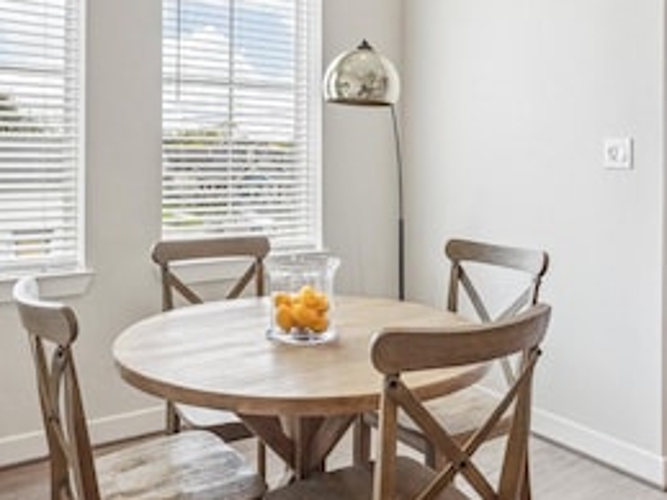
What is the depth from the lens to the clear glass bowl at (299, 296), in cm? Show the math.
Edges: (304, 250), (304, 342)
Physical size across the line of sight ≈ 26.1 cm
Apparent size = 342 - 250 = 92 px
Focal length ≈ 720 px
Depth = focal length * physical size / apparent size = 720 * 26.1 / 92 = 204.3 cm
